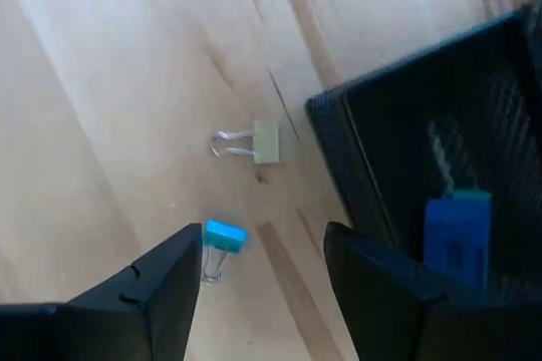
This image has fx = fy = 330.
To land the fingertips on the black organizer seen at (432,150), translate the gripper 64 mm right, 23 mm up and 25 mm forward.
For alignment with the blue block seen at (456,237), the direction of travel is right.
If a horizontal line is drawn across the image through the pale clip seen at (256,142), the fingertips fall below it.
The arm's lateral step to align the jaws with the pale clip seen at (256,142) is 4 mm left.
